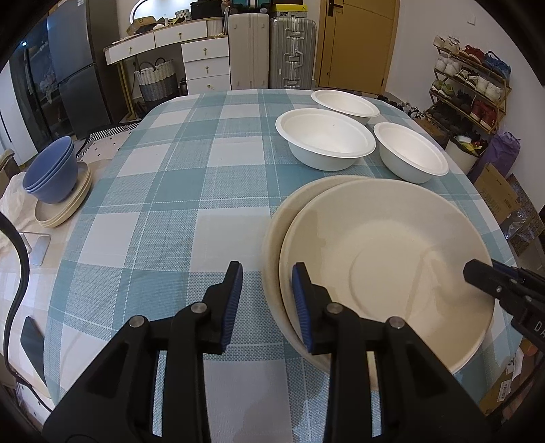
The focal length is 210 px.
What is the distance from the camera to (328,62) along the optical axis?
1.690 m

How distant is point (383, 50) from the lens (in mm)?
1535

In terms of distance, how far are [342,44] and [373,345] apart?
2.403 m

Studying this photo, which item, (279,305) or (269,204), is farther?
(269,204)

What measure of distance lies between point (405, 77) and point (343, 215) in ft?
8.040

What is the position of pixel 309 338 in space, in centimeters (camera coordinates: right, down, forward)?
(1.5, 4.5, 6.5)

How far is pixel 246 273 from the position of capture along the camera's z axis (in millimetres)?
173

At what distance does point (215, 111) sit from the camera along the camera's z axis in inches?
15.03

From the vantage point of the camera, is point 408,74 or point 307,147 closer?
point 307,147

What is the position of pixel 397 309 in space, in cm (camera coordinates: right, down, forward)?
(10.1, 7.5, 12.7)

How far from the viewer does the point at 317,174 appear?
0.840 feet

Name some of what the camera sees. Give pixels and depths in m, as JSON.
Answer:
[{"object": "tabletop", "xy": [177, 191], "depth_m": 0.234}]

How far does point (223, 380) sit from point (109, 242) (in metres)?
0.182

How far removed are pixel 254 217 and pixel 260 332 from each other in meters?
0.111

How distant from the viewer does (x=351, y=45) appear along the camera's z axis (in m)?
1.519

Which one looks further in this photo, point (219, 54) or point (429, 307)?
point (219, 54)

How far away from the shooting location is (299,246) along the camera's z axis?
14.1 cm

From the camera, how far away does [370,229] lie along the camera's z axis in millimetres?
169
